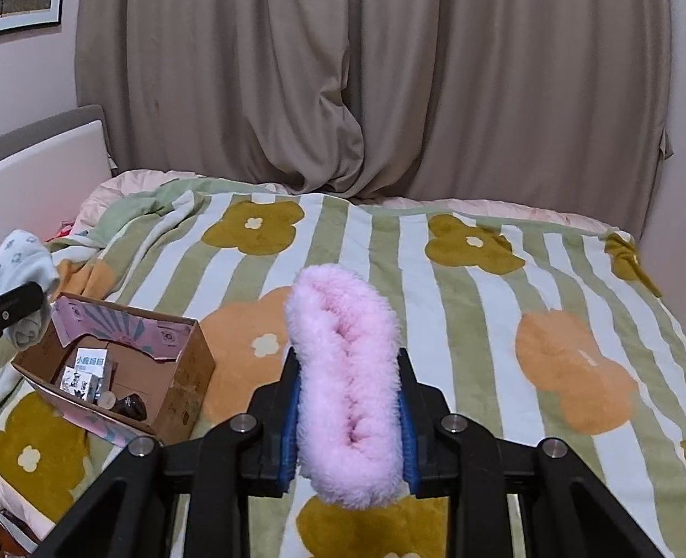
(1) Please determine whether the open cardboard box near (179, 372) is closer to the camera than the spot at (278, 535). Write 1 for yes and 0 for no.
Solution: 0
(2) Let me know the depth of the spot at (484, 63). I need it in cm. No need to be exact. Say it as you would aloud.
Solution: Eighty-two centimetres.
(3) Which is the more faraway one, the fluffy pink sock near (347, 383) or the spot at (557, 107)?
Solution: The spot at (557, 107).
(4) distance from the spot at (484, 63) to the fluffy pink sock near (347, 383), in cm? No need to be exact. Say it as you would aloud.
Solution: One hundred ten centimetres.
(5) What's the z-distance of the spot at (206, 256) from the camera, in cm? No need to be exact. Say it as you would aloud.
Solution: Seventy-one centimetres.
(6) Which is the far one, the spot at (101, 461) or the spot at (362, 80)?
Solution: The spot at (362, 80).
